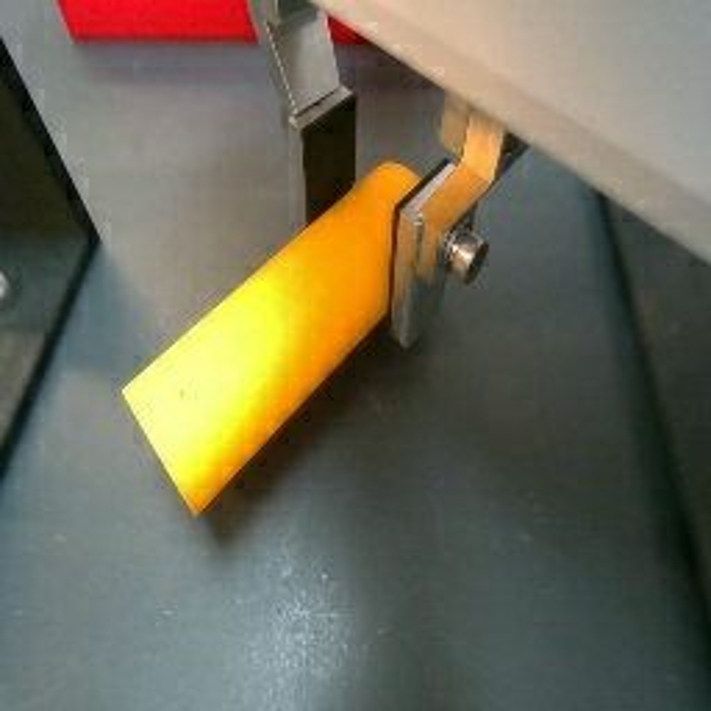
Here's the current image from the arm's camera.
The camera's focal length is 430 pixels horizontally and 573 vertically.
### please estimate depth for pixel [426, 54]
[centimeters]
7

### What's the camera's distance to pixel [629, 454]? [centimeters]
14

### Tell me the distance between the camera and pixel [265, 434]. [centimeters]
13

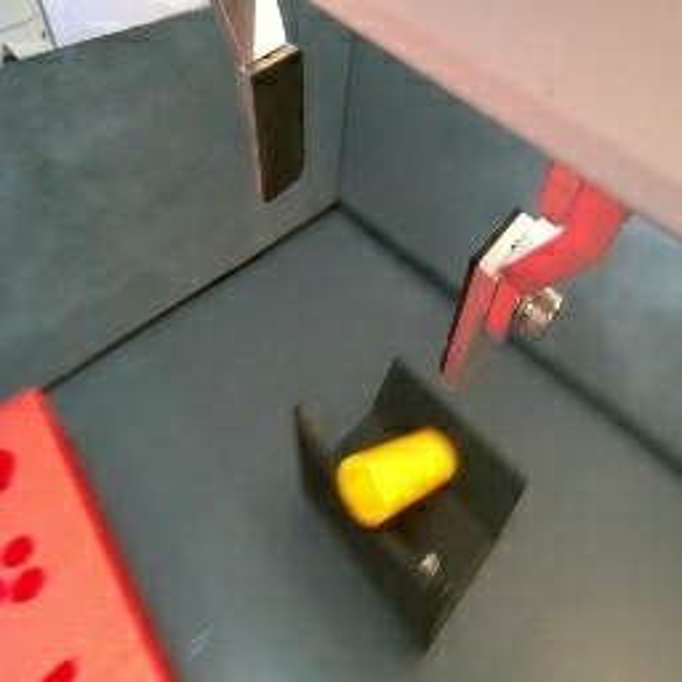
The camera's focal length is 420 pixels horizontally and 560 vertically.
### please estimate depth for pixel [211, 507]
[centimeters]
31

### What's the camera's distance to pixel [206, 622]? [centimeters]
27

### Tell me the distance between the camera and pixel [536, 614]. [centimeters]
27

